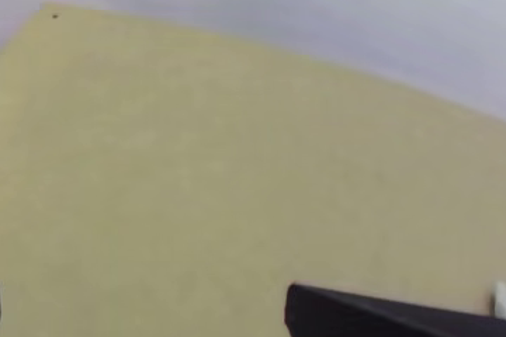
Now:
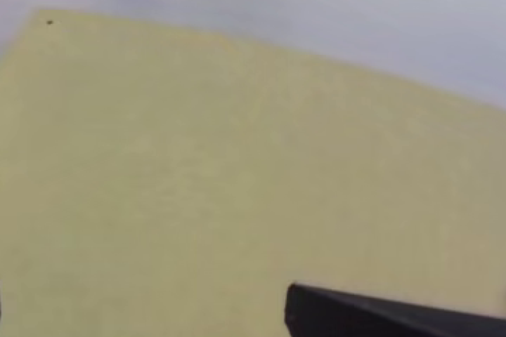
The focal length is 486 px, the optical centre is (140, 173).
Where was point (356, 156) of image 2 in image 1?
[361, 162]
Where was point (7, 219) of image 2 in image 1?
[2, 209]
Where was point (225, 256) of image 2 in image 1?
[227, 255]
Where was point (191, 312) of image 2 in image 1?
[191, 311]
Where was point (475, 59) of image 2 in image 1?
[478, 74]
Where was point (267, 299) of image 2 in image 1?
[266, 298]
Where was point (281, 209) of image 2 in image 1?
[285, 211]
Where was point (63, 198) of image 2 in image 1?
[62, 190]
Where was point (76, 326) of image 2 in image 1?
[70, 321]
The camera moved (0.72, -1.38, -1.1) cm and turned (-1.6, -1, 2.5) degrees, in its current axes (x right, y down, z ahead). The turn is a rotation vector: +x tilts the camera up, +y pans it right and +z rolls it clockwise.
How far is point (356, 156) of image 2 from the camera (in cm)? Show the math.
Same point in image 1: (361, 162)
Lens distortion: too large to triangulate
Depth by eye ≈ 38.5 cm
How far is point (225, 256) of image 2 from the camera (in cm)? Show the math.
Same point in image 1: (227, 255)
Lens distortion: small
Corrected for the turn = (227, 255) rotated by (1.6, 1, -2.5) degrees = (239, 237)
Disparity in y = 237 − 256 = -19 px
Pixels from centre = 237 − 173 = 64 px
Depth = (focal length × move down − pixels from centre × move ahead) ÷ disparity = (486 × (-1.38) − 64 × (-1.1)) ÷ (-19) = (-670.68 − (-70.4)) ÷ (-19) = -600.28 ÷ (-19) = 31.6 cm
